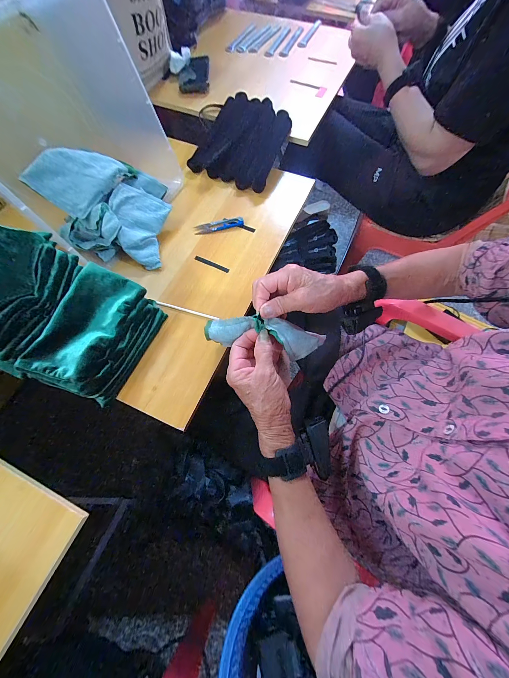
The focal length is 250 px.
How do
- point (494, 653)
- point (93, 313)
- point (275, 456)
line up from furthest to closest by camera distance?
point (93, 313) > point (275, 456) > point (494, 653)

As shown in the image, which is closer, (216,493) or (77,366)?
(77,366)

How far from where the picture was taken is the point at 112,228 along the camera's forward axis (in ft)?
1.53

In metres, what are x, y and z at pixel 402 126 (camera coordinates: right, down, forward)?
(0.305, -0.438, 0.490)

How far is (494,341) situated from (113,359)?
496 mm

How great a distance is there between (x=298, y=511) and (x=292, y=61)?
106.7cm

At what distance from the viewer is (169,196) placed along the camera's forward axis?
1.837ft

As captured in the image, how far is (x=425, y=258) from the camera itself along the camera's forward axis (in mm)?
353

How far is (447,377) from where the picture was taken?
12.04 inches

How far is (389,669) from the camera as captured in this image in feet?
0.61

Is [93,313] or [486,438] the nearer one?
[486,438]

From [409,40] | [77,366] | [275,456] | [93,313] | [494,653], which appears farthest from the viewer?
[409,40]

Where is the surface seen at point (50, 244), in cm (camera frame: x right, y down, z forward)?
(-29.1, -13.7, 36.8)

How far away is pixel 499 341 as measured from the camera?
0.868 ft

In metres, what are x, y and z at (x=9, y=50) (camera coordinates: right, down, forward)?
(-0.375, -0.446, 0.390)

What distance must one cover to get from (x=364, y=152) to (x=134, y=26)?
1.975ft

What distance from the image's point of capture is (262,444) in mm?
305

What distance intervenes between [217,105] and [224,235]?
37.4 centimetres

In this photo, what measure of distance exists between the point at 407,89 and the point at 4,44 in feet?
2.27

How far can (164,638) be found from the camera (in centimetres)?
64.0

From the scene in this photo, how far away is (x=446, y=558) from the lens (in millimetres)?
198

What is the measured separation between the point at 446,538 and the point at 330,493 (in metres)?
0.22
